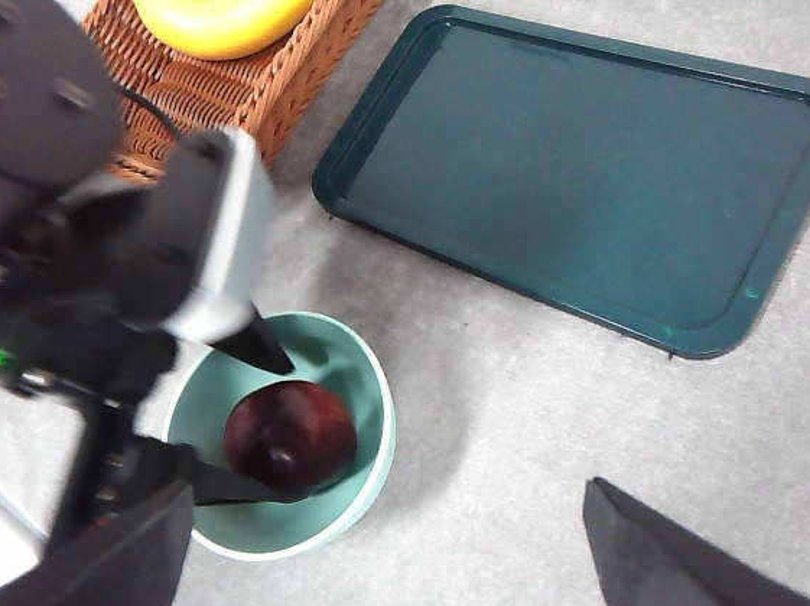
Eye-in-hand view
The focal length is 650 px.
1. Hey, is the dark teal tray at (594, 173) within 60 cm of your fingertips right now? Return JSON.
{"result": true}
